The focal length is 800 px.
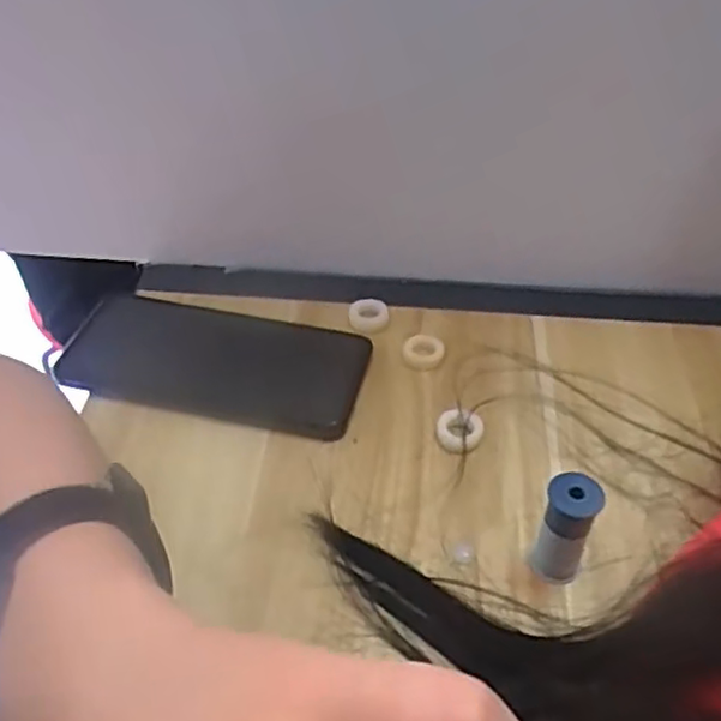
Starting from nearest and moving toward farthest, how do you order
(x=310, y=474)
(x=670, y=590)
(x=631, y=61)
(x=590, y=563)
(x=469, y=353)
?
(x=670, y=590), (x=631, y=61), (x=590, y=563), (x=310, y=474), (x=469, y=353)

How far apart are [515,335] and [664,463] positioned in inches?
4.47

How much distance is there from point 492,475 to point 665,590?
0.422 feet

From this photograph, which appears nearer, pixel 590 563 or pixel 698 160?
pixel 590 563

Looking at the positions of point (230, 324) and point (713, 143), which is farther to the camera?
point (230, 324)

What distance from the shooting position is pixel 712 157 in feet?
1.26

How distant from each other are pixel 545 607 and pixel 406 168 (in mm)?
197

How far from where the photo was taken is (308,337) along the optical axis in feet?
1.48

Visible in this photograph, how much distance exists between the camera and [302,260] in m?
0.48

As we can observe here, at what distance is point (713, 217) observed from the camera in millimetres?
425

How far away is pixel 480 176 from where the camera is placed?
36.5cm

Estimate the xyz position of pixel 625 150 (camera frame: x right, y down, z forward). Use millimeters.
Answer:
(122, -97, 367)

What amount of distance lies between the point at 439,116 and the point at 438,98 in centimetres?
1.6

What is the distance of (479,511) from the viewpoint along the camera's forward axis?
1.193 ft

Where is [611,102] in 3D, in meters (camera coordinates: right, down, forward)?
(0.103, -0.106, 0.329)

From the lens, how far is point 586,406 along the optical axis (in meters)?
0.42

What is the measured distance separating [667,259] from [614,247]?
0.04m

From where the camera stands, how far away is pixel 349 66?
0.26 m

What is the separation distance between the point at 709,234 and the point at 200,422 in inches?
11.51

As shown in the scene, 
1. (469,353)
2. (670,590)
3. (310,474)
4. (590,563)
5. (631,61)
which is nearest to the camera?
(670,590)

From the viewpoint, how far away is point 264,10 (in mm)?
226

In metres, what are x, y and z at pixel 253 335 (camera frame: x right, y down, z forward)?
(-0.061, -0.014, 0.456)

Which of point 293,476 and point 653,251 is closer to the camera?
point 293,476
